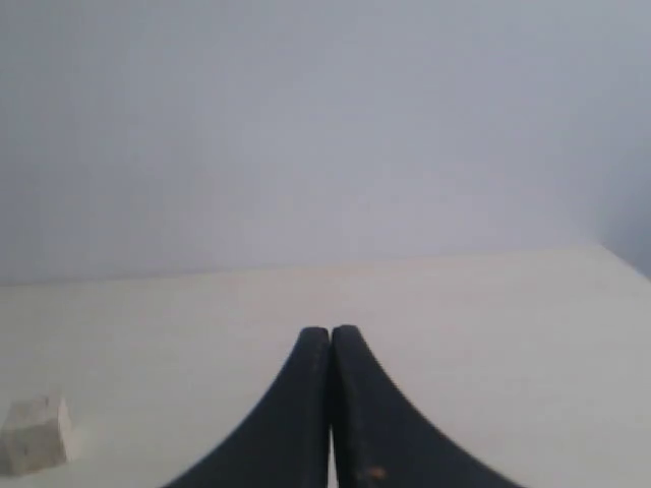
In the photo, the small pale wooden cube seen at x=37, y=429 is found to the left of the gripper.
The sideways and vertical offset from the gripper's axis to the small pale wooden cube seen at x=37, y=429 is 22.2 cm to the left and 21.4 cm down.
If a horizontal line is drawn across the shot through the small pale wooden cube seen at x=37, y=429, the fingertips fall above it.
